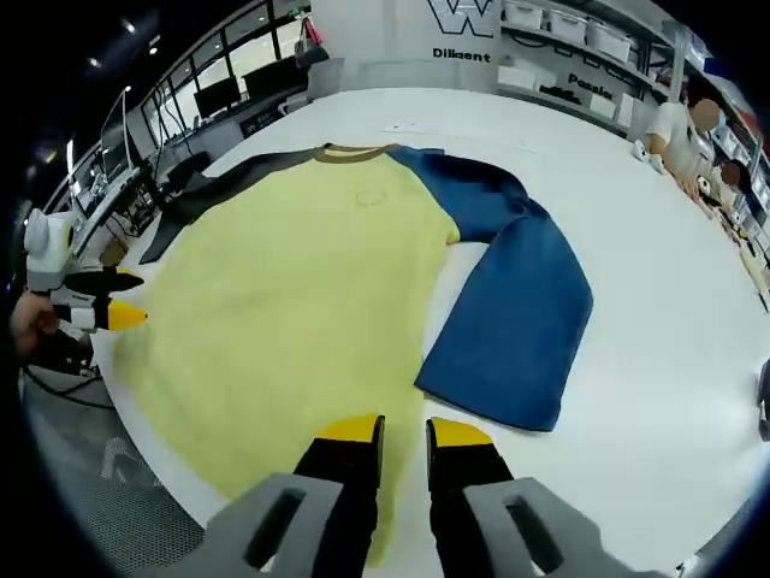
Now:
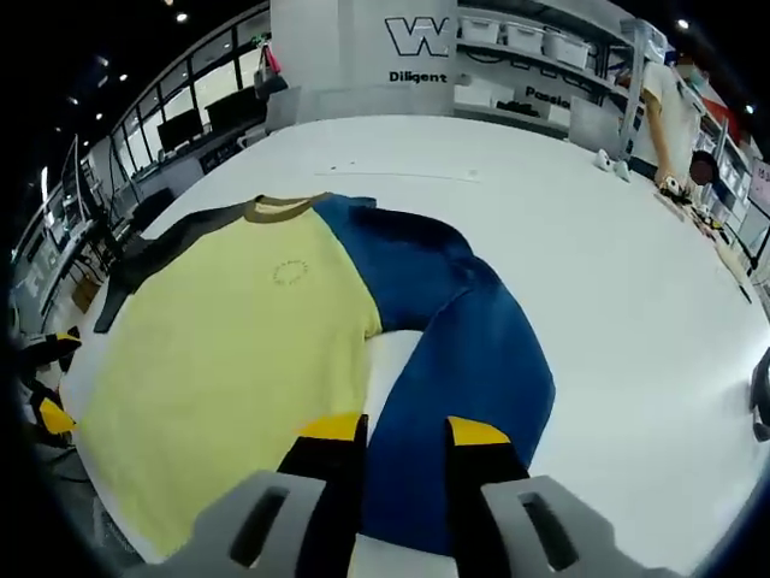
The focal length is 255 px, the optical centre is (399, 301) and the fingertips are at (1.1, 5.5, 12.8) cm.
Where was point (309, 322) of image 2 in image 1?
[393, 232]
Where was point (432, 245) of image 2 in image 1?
[496, 186]
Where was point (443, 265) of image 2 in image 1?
[504, 202]
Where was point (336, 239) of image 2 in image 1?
[413, 174]
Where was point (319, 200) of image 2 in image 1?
[390, 148]
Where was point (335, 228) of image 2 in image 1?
[411, 167]
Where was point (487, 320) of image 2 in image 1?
[541, 242]
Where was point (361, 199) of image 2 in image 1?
[430, 149]
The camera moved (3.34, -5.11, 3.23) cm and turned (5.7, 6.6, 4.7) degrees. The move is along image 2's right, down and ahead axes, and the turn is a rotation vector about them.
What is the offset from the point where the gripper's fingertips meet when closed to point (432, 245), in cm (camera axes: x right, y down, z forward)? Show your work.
In image 1: (496, 186)
Lens distortion: too large to triangulate
Depth ≈ 21.7 cm
Right of the camera ≈ 2.9 cm
Down from the camera ≈ -4.9 cm
Offset = (right, down, depth) − fingertips = (2.9, -4.9, 21.7) − (1.1, 5.5, 12.8) = (1.8, -10.4, 8.9) cm
Between the fingers? no
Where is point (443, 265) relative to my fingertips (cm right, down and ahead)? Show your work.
In image 1: (504, 202)
Lens distortion: too large to triangulate
Depth ≈ 20.6 cm
Right of the camera = (x − centre x) × depth / focal length = (443 − 399) × 20.6 / 255 = 3.6 cm
Down from the camera = (y − centre y) × depth / focal length = (265 − 301) × 20.6 / 255 = -2.9 cm
Offset = (right, down, depth) − fingertips = (3.6, -2.9, 20.6) − (1.1, 5.5, 12.8) = (2.5, -8.4, 7.8) cm
Between the fingers? no
